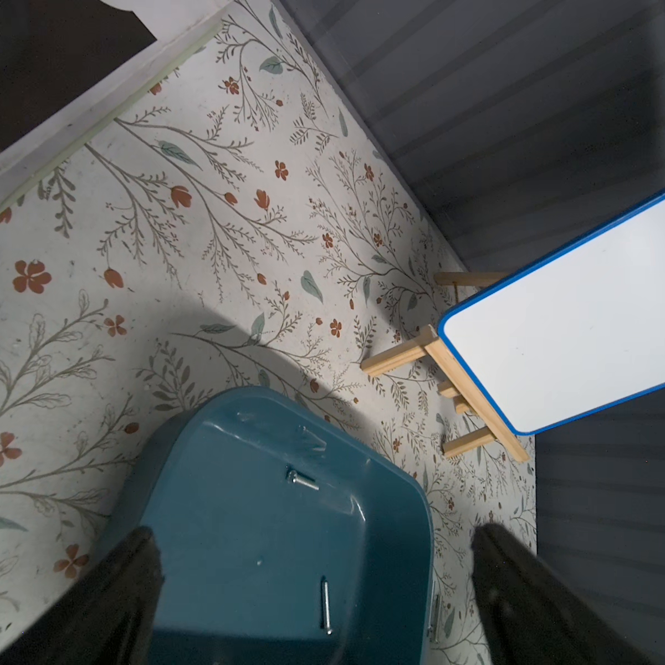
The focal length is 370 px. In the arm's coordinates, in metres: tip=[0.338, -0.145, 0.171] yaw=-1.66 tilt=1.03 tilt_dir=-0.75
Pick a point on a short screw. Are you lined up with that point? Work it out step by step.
Short screw: at (302, 481)
Spot straight below the gripper: (106, 492)
Gap right in the image ~ 0.139 m
Gap up in the image ~ -0.003 m
Image right, in the arm's axes = (cos(yaw), sin(yaw)) = (cos(-1.66), sin(-1.66)) = (-0.089, -0.996)
Image up, in the arm's axes = (-sin(yaw), cos(yaw)) = (0.996, -0.089)
Move = gap right * image right + gap up * image up = 0.139 * (-0.089, -0.996) + (-0.003) * (0.996, -0.089) = (-0.015, -0.138) m
Goal = tip + move = (0.338, -0.145) + (-0.015, -0.138) = (0.323, -0.283) m
Length of the move = sqrt((-0.015)**2 + (-0.138)**2) = 0.139 m
Lined up (within 0.02 m)? 0.139 >= 0.02, so no
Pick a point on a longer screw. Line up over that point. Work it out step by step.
Longer screw: at (326, 604)
Spot straight below the gripper: (106, 492)
Gap right in the image ~ 0.168 m
Gap up in the image ~ -0.089 m
Image right, in the arm's axes = (cos(yaw), sin(yaw)) = (cos(-1.66), sin(-1.66)) = (-0.089, -0.996)
Image up, in the arm's axes = (-sin(yaw), cos(yaw)) = (0.996, -0.089)
Move = gap right * image right + gap up * image up = 0.168 * (-0.089, -0.996) + (-0.089) * (0.996, -0.089) = (-0.104, -0.159) m
Goal = tip + move = (0.338, -0.145) + (-0.104, -0.159) = (0.234, -0.304) m
Length of the move = sqrt((-0.104)**2 + (-0.159)**2) = 0.190 m
Lined up to begin with (within 0.02 m)? 0.190 >= 0.02, so no
